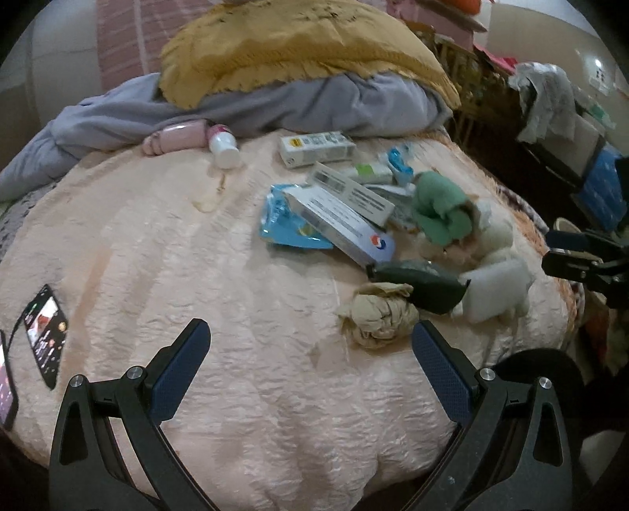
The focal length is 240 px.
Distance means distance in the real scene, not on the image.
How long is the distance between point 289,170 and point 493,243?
30.7cm

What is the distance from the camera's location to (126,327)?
168mm

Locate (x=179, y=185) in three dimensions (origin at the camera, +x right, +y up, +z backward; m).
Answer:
(-0.205, 0.112, -0.326)

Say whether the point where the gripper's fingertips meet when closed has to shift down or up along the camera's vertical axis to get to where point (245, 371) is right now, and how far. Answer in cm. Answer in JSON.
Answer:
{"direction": "down", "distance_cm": 5.0}

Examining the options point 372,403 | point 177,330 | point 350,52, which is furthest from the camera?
point 350,52

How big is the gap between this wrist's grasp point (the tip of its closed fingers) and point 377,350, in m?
0.078

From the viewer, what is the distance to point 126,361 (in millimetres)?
147

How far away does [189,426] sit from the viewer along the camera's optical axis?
0.124 metres

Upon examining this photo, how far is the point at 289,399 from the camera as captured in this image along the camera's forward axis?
0.484 feet

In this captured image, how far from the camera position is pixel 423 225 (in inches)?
9.00

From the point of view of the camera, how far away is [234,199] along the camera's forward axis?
0.972 ft

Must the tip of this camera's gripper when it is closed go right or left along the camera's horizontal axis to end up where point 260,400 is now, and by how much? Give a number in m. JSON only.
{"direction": "left", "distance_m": 0.035}

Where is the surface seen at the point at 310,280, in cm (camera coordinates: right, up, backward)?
(0.0, -2.2, -22.6)

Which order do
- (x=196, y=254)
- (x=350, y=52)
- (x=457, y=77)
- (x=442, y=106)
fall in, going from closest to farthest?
(x=196, y=254)
(x=350, y=52)
(x=442, y=106)
(x=457, y=77)

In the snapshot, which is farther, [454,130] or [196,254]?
[454,130]

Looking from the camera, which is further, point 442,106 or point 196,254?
point 442,106

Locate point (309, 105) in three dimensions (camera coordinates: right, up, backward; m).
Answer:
(-0.003, 0.287, -0.393)

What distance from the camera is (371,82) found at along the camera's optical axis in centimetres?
34.4

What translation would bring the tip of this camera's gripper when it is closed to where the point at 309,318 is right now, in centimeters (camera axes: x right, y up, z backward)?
(-0.1, -1.6, -6.7)

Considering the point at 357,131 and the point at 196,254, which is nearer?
the point at 196,254

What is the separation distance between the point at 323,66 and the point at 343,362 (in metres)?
0.496

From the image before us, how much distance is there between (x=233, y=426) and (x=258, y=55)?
21.48 inches

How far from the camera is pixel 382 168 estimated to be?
324 millimetres

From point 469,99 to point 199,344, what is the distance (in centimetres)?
139.0

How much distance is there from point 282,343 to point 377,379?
0.253 ft

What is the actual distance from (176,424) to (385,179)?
0.362m

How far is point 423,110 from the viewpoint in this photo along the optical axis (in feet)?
1.284
